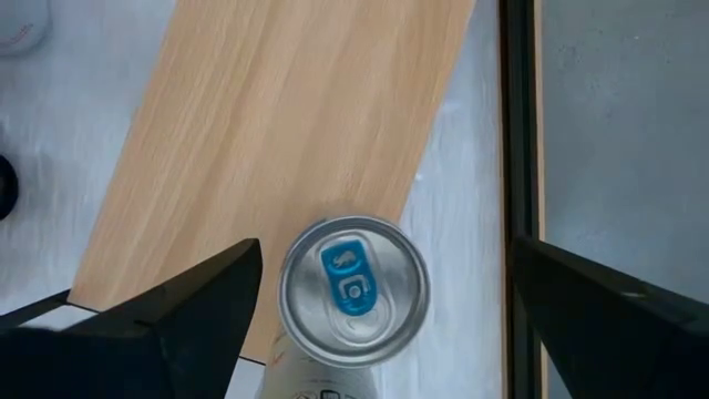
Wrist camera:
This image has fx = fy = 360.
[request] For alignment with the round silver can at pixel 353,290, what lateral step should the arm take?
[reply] Left 10 mm
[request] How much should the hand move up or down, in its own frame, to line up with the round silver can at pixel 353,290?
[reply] Down 15 mm
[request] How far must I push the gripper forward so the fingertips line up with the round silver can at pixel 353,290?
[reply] Around 7 mm
